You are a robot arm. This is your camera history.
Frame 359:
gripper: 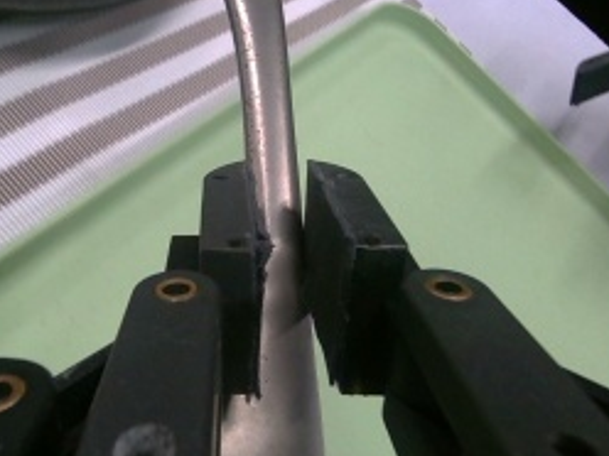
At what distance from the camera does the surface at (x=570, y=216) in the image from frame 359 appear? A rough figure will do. about 0.32 meters
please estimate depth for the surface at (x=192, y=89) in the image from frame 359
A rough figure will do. about 0.22 meters
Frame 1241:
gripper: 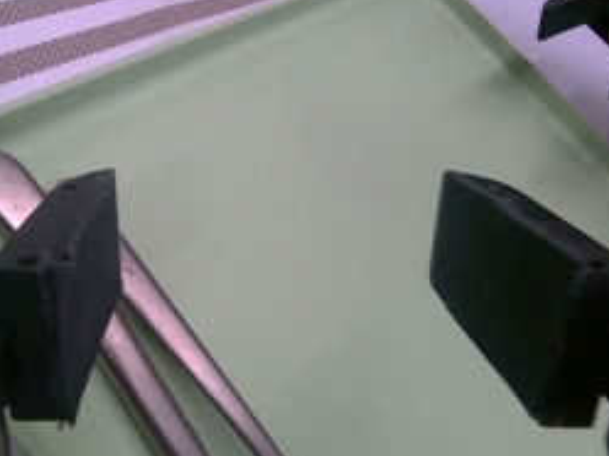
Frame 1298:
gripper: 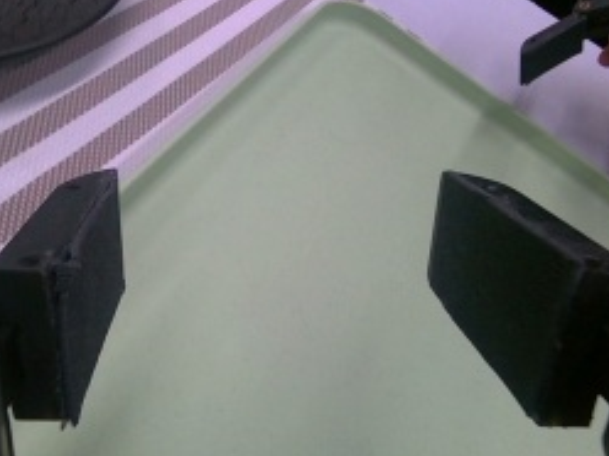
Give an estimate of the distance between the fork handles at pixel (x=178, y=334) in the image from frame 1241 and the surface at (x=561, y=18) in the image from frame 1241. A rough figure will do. about 0.31 meters
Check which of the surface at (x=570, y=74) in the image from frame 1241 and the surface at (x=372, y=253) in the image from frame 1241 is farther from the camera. the surface at (x=570, y=74) in the image from frame 1241
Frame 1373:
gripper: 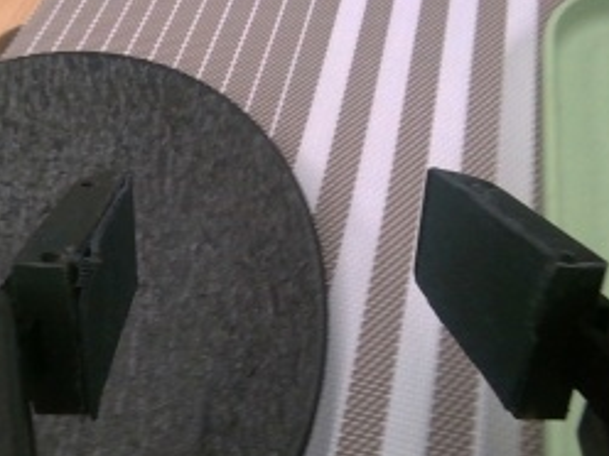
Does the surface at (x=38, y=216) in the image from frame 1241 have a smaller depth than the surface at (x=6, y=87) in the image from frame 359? yep
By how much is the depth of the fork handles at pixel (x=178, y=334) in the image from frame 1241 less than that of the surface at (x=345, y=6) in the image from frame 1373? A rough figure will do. 0.08 meters
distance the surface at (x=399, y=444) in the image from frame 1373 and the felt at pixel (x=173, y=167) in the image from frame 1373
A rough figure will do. about 0.11 meters
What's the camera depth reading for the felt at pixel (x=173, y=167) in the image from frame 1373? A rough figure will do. about 0.18 meters
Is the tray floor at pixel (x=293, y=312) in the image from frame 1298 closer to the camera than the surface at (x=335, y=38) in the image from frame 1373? yep
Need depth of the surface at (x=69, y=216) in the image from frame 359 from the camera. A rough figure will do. about 0.16 meters
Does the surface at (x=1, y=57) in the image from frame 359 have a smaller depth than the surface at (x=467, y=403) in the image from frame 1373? nope
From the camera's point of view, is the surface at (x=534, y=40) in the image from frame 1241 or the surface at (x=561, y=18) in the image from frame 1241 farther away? the surface at (x=534, y=40) in the image from frame 1241
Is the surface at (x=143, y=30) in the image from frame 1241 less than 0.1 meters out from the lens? nope
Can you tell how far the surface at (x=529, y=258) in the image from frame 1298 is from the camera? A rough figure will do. about 0.09 meters
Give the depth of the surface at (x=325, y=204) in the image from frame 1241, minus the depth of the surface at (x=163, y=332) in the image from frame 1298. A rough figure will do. 0.05 meters
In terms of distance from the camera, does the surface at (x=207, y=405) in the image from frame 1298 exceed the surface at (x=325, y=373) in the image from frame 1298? nope
